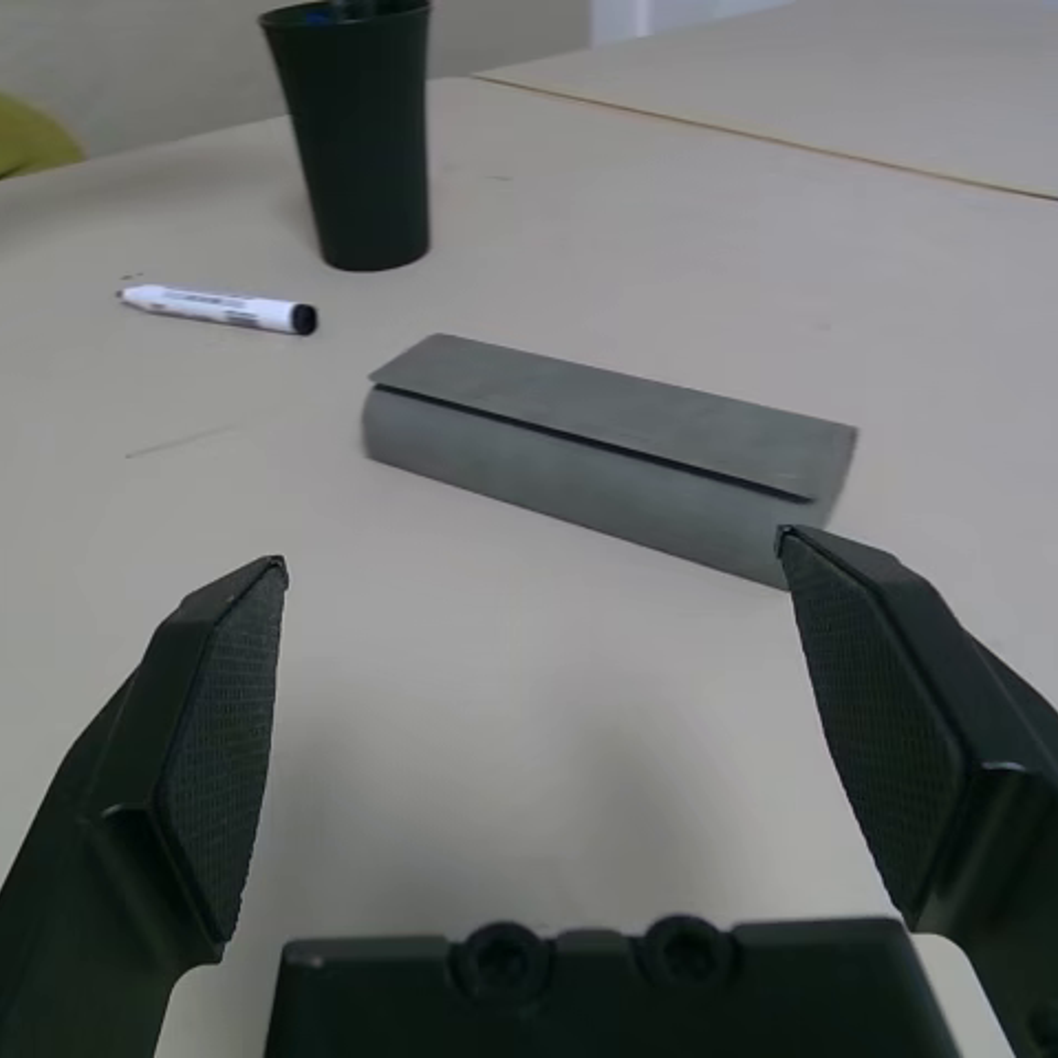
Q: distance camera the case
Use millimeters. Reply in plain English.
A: Close to 245 millimeters.
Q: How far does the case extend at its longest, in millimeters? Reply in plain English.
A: Around 145 millimeters, longest side.
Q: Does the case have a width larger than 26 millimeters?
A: Yes.
